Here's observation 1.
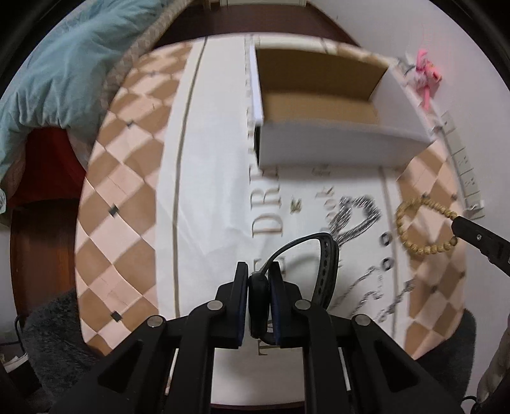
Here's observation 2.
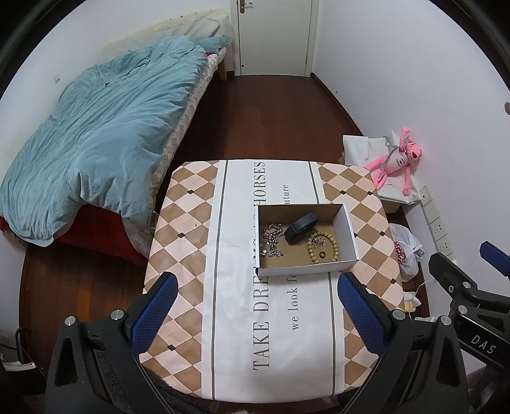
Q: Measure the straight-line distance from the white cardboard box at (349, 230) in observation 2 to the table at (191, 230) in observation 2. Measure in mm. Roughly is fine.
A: about 325 millimetres
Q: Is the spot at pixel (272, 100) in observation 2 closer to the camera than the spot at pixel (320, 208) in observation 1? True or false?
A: false
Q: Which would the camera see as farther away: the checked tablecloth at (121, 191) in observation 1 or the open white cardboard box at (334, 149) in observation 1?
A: the checked tablecloth
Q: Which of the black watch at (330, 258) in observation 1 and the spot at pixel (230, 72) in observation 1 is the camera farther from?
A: the spot at pixel (230, 72) in observation 1
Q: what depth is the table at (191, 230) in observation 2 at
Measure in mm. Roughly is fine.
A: about 413 millimetres
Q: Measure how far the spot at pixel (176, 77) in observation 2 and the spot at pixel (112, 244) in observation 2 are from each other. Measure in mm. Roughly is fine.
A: about 730 millimetres
